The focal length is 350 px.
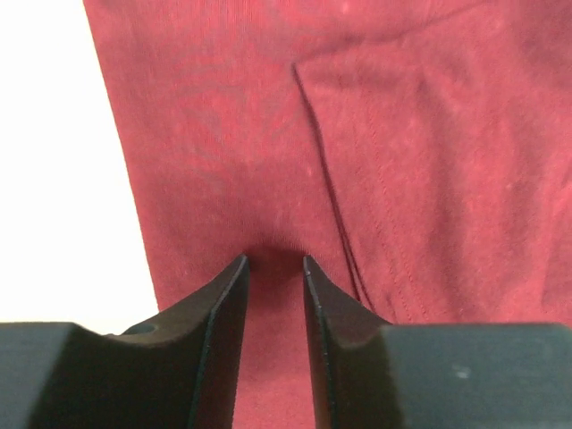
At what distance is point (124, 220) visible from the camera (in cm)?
15.0

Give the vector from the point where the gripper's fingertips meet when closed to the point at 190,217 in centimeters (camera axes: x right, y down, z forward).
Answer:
(-3.6, -1.7, 0.0)

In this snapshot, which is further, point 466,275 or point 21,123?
point 466,275

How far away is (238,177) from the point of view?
143mm

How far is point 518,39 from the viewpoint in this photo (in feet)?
0.47

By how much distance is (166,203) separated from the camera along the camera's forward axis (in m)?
0.15

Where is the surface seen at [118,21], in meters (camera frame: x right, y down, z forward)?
(-0.064, -0.075, 0.131)

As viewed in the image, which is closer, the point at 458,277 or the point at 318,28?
the point at 318,28

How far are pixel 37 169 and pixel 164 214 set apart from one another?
0.05 m

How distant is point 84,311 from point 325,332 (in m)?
0.13

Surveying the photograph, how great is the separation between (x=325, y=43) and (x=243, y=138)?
50mm

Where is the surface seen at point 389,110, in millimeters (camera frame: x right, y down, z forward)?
(42, -46, 146)

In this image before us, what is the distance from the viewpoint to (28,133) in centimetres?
13.7

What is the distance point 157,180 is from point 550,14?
17.4 centimetres

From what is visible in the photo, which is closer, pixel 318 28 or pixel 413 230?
pixel 318 28

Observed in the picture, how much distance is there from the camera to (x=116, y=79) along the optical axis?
5.33 inches

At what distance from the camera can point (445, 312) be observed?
0.17 m

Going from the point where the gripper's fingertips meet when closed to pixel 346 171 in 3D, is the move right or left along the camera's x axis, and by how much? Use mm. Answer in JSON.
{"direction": "right", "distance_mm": 30}

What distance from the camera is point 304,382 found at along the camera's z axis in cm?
17.1

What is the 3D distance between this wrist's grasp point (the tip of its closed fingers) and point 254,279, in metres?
0.02

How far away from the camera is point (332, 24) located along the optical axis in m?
0.14

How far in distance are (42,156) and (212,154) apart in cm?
6.9

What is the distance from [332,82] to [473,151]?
0.222 ft

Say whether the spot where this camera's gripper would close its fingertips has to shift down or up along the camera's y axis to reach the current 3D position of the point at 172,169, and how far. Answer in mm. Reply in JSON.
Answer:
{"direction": "up", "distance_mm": 37}

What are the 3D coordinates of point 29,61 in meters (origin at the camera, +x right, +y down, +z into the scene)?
(-0.098, -0.060, 0.131)
